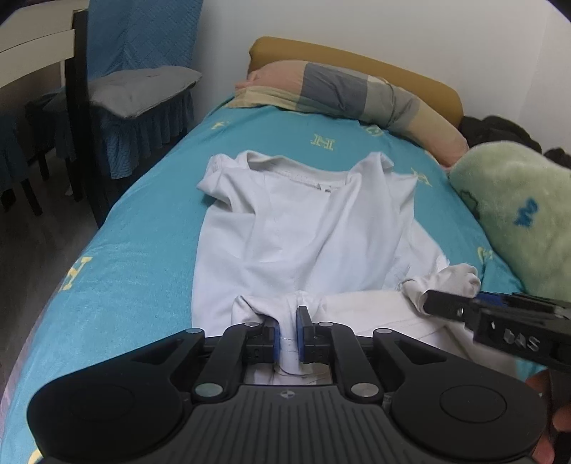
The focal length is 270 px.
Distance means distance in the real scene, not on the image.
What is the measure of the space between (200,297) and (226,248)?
4.5cm

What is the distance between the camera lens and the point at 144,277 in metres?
0.203

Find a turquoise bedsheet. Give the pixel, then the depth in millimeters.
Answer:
(143, 250), 224 millimeters

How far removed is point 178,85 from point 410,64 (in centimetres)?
84.9

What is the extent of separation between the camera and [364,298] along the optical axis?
186 mm

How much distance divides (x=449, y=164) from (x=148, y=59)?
1072mm

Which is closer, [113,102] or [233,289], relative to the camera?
[233,289]

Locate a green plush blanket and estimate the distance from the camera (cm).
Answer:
(518, 214), 30.6 cm

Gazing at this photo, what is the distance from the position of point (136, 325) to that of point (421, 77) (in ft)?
3.618

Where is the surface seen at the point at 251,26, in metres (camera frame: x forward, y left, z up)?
(0.781, 0.152, 0.866)

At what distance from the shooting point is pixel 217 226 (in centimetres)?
22.2

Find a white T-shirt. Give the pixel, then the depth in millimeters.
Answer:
[296,228], 226 millimeters

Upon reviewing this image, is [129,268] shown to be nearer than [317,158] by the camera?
Yes

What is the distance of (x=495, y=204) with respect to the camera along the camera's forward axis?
34.3 cm

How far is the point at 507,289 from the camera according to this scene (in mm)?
285

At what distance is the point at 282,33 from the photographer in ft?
2.597

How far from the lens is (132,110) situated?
52.6cm

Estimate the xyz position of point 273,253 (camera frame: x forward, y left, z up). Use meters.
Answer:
(0.199, 0.012, -0.006)

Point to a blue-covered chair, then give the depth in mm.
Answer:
(136,93), 544 mm

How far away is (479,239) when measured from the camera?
1.162ft

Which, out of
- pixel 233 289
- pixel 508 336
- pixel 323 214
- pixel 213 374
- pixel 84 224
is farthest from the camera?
pixel 84 224
